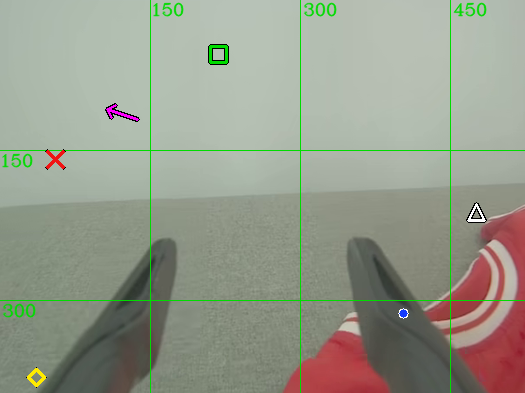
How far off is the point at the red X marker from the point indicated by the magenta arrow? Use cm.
Roughly 10.1 cm

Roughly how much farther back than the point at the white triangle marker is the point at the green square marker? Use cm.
Roughly 14.3 cm

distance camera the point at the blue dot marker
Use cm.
Roughly 8.2 cm

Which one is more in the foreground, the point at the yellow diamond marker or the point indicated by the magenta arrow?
The point at the yellow diamond marker

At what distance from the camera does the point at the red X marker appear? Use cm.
Roughly 57.3 cm

